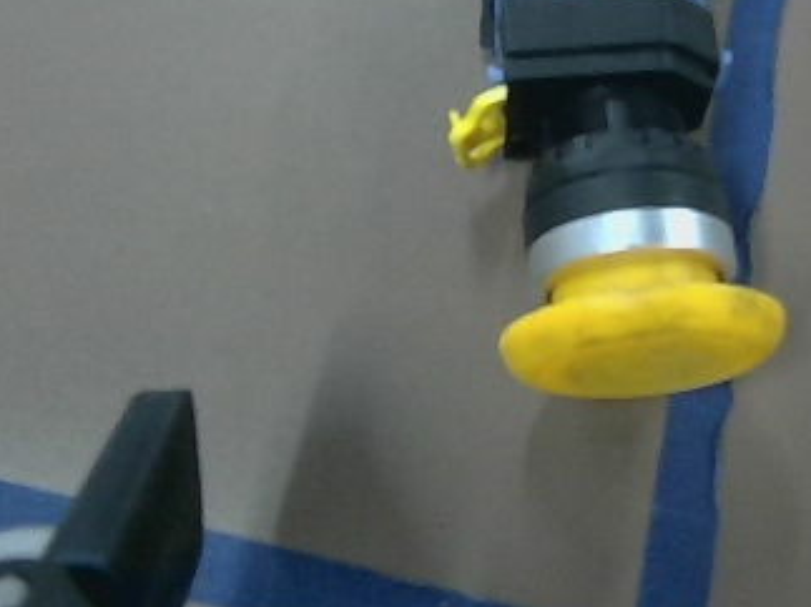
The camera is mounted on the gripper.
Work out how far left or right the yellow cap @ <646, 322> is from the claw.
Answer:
1.3 cm to the right.
